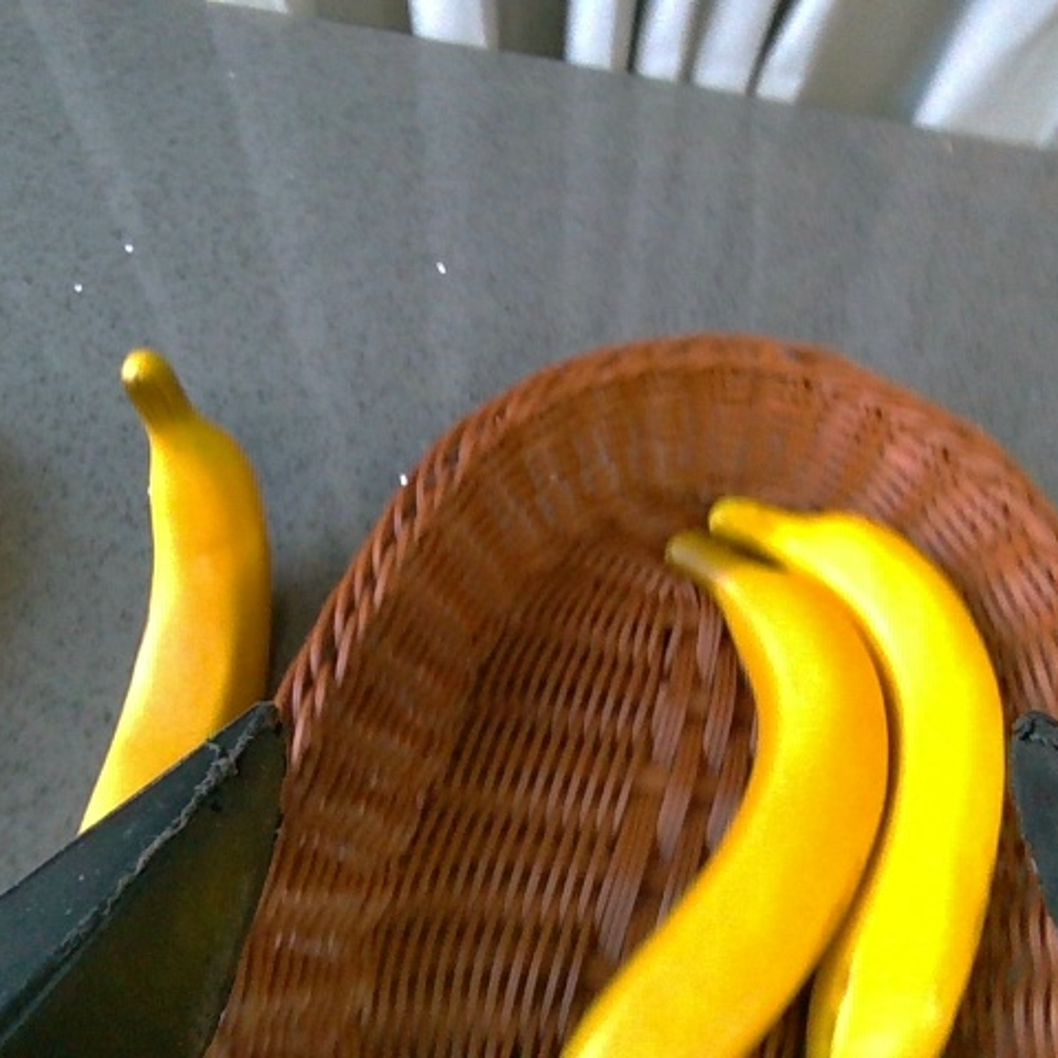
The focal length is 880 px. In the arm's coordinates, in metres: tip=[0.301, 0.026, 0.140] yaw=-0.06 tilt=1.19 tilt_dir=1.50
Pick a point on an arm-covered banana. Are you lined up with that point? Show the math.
Arm-covered banana: pixel (891, 979)
Where the gripper would land if it went straight down: (559, 1024)
Error right in the picture ≈ 0.083 m
Error up in the picture ≈ 0.006 m
Picture right, in the arm's axes = (cos(yaw), sin(yaw)) = (cos(-0.06), sin(-0.06)) = (0.998, -0.060)
Picture up, in the arm's axes = (-sin(yaw), cos(yaw)) = (0.060, 0.998)
Move = error right × picture right + error up × picture up = 0.083 × (0.998, -0.060) + 0.006 × (0.060, 0.998) = (0.083, 0.001) m
Goal = tip + move = (0.301, 0.026) + (0.083, 0.001) = (0.384, 0.027) m
Length of the move = √(0.083² + 0.001²) = 0.083 m
Lined up (within 0.02 m)? 0.083 ≥ 0.02, so no
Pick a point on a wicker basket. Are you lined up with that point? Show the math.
Wicker basket: pixel (514, 699)
Where the gripper would land if it went straight down: (559, 1024)
Error right in the picture ≈ -0.019 m
Error up in the picture ≈ 0.098 m
Picture right, in the arm's axes = (cos(yaw), sin(yaw)) = (cos(-0.06), sin(-0.06)) = (0.998, -0.060)
Picture up, in the arm's axes = (-sin(yaw), cos(yaw)) = (0.060, 0.998)
Move = error right × picture right + error up × picture up = -0.019 × (0.998, -0.060) + 0.098 × (0.060, 0.998) = (-0.013, 0.099) m
Goal = tip + move = (0.301, 0.026) + (-0.013, 0.099) = (0.288, 0.125) m
Length of the move = √((-0.013)² + 0.099²) = 0.100 m
Lined up (within 0.02 m)? 0.100 ≥ 0.02, so no
